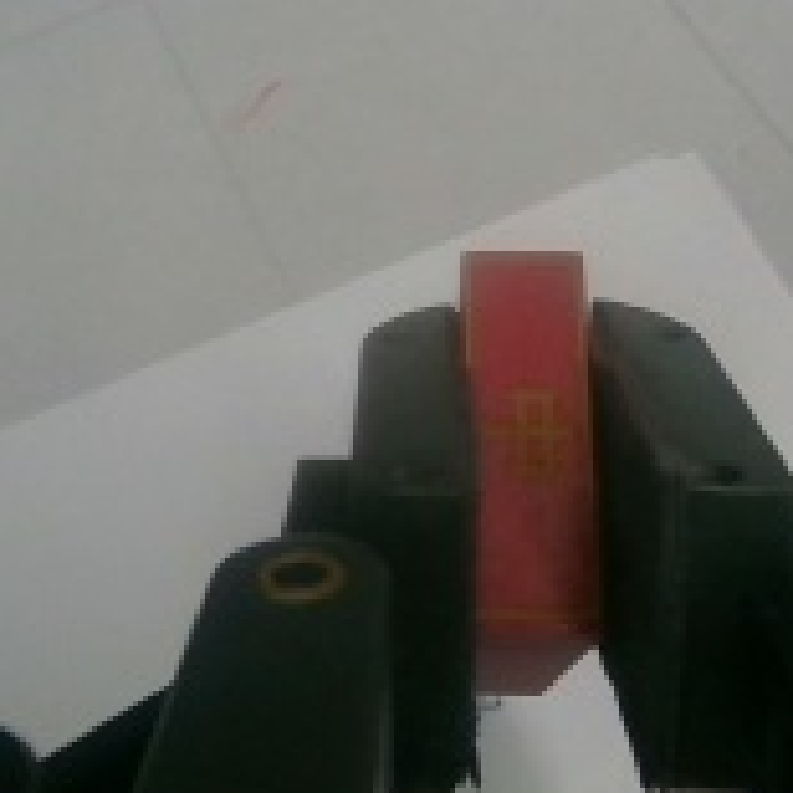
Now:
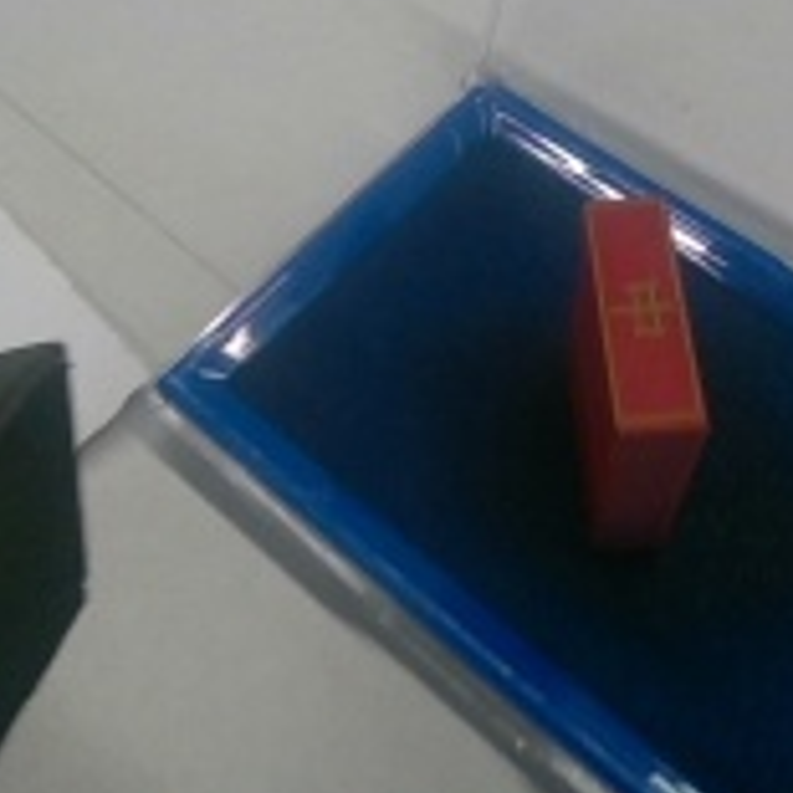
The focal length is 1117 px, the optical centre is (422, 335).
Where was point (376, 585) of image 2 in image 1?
out of view
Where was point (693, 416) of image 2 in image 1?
out of view
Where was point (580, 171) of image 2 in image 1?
out of view
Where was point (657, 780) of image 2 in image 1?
out of view
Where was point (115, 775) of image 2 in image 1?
out of view
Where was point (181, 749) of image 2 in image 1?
out of view
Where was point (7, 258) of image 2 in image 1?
out of view
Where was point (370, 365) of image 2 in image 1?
out of view
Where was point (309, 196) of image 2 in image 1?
out of view
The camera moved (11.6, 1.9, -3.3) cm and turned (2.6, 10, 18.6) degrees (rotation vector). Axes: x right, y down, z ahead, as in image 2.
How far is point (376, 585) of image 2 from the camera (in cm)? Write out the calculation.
Match in image 1: out of view, so can't triangulate
Depth ≈ 16.2 cm
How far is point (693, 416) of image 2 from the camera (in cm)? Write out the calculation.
Match in image 1: out of view, so can't triangulate
Depth ≈ 12.3 cm
